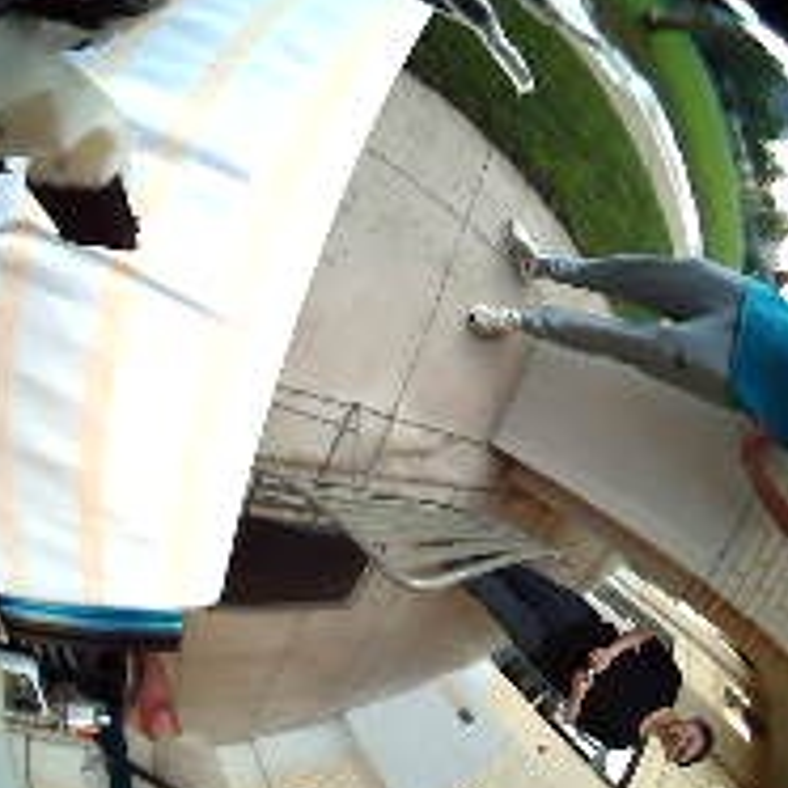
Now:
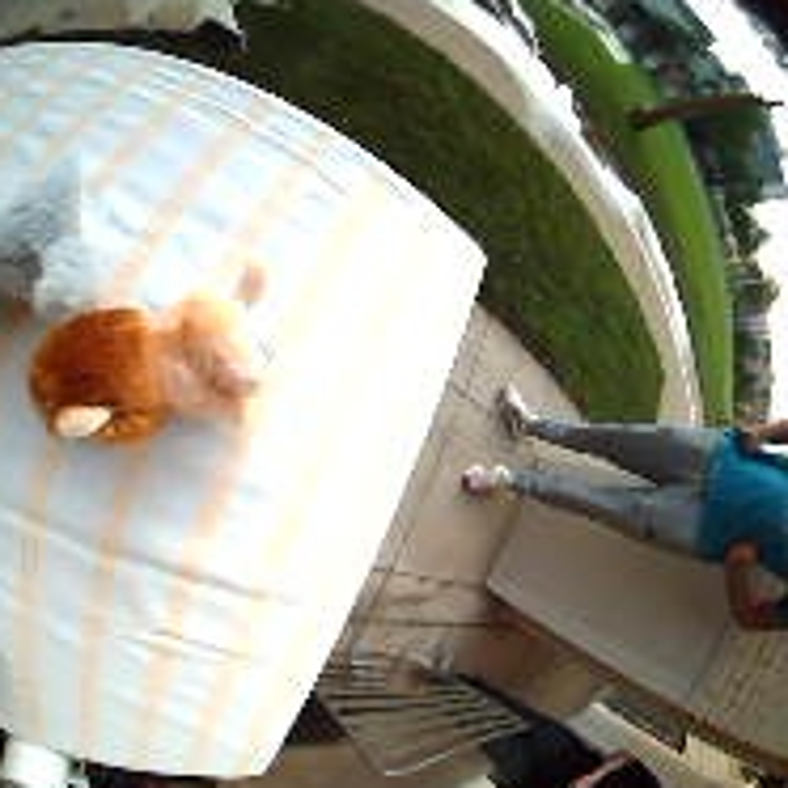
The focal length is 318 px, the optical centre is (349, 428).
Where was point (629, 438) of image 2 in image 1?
[653, 268]
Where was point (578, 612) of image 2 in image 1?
[593, 470]
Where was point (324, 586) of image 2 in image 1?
[282, 160]
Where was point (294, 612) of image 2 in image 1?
[230, 194]
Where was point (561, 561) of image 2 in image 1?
[574, 415]
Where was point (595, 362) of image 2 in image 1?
[605, 221]
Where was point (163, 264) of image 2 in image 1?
out of view
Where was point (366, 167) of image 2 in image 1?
out of view
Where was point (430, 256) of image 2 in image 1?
out of view
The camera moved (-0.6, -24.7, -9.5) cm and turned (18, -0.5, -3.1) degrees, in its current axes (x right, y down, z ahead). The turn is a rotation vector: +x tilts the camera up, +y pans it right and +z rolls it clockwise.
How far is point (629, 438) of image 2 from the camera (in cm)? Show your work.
In image 1: (653, 268)
Lens distortion: too large to triangulate
Estimated depth: about 88.0 cm
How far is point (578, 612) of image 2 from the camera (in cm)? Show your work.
In image 1: (593, 470)
Lens distortion: too large to triangulate
Estimated depth: about 107.2 cm
